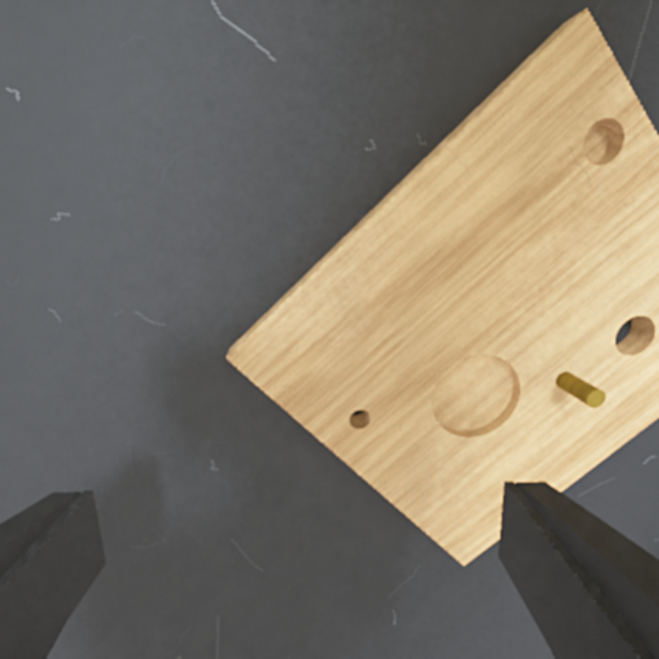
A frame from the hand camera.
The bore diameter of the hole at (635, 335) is 0.5 inches.
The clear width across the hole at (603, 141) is 0.4 inches.
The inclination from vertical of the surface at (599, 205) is 90 deg.
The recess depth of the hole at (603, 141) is 0.2 inches.
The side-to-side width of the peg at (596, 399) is 0.2 inches.
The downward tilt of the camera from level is 72 deg.
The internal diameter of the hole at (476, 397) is 1.1 inches.
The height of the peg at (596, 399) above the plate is 0.5 inches.
